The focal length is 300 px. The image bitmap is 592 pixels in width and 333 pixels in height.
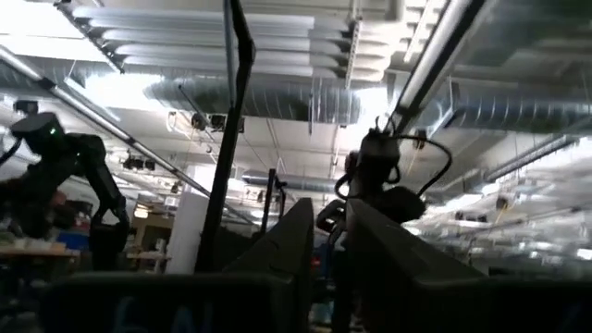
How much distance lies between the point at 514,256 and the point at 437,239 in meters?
1.078

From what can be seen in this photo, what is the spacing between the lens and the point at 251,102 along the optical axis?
3.046 metres

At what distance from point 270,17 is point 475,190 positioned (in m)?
3.738

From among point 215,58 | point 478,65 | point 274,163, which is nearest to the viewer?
point 478,65

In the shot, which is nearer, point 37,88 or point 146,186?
point 37,88

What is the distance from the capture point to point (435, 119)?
2634mm

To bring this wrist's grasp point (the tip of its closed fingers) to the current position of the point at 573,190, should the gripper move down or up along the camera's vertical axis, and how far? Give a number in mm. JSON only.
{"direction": "down", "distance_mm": 303}

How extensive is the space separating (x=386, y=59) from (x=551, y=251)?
3.984m

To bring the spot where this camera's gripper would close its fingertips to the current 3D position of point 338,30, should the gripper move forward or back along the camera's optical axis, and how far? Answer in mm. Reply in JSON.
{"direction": "forward", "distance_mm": 2008}

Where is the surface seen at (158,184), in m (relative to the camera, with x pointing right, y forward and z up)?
(-2.328, 5.088, -0.330)

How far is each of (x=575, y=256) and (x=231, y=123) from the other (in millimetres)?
5042

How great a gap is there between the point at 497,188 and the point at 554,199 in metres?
0.720

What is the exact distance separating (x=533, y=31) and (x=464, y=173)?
249.5 cm

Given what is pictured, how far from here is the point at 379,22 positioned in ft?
6.528

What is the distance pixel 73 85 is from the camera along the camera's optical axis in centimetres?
313.1

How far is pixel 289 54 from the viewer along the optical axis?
2392 millimetres

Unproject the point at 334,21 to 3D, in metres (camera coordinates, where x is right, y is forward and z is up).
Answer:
(0.264, 2.059, 0.984)

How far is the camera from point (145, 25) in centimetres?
236.3

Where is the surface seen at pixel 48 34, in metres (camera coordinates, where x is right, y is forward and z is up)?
(-2.159, 2.604, 1.137)

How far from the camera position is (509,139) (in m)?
3.362

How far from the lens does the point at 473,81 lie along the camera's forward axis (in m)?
2.461

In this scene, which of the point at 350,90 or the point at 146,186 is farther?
the point at 146,186

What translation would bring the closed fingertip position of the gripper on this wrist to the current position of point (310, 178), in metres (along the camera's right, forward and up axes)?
(0.230, 4.932, -0.213)

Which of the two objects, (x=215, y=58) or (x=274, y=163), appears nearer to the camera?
(x=215, y=58)

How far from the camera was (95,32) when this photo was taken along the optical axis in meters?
2.534

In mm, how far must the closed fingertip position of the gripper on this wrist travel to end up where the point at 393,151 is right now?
398

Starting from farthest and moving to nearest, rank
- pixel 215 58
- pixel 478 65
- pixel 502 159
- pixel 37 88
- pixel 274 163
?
pixel 274 163 → pixel 502 159 → pixel 37 88 → pixel 215 58 → pixel 478 65
